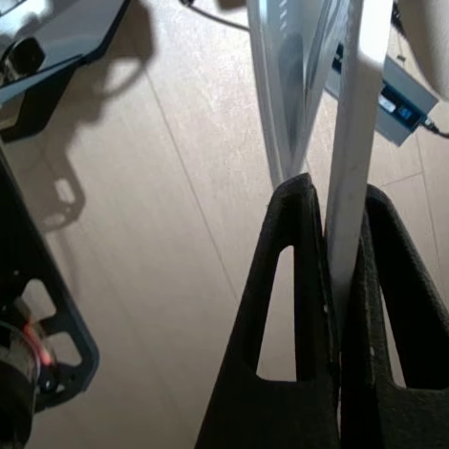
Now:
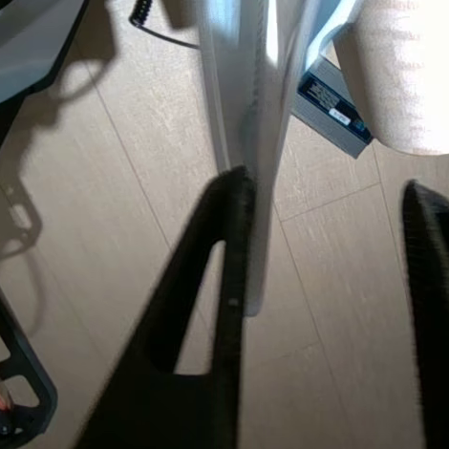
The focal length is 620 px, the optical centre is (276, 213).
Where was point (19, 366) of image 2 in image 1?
[64, 323]
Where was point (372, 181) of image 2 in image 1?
[414, 171]
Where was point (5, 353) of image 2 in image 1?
[51, 310]
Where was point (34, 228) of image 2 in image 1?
[78, 203]
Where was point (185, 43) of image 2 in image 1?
[233, 24]
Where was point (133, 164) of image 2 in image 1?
[176, 143]
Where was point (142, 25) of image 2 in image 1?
[191, 4]
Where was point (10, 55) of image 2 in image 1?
[63, 27]
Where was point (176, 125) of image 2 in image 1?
[220, 106]
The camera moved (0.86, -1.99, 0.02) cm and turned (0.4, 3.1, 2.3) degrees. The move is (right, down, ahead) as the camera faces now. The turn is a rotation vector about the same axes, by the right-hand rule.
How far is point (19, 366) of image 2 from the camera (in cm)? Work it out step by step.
Same point in image 1: (64, 323)
Lens distortion: small
With the camera's turn undone = (64, 323) rotated by (-0.4, -3.1, -2.3) degrees = (30, 339)
Parallax in y = 339 - 366 = -27 px
Pixels from centre = 339 - 213 = 126 px
Depth = (focal length * move down - pixels from centre * move ahead) / parallax = (620 * (-1.99) - 126 * 0.02) / (-27) = (-1233.8 - 2.52) / (-27) = -1236.32 / (-27) = 45.8 cm
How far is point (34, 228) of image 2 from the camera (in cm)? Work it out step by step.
Same point in image 1: (78, 203)
Lens distortion: small
With the camera's turn undone = (78, 203) rotated by (-0.4, -3.1, -2.3) degrees = (40, 216)
Parallax in y = 216 - 228 = -12 px
Pixels from centre = 216 - 213 = 3 px
Depth = (focal length * move down - pixels from centre * move ahead) / parallax = (620 * (-1.99) - 3 * 0.02) / (-12) = (-1233.8 - 0.06) / (-12) = -1233.86 / (-12) = 102.8 cm
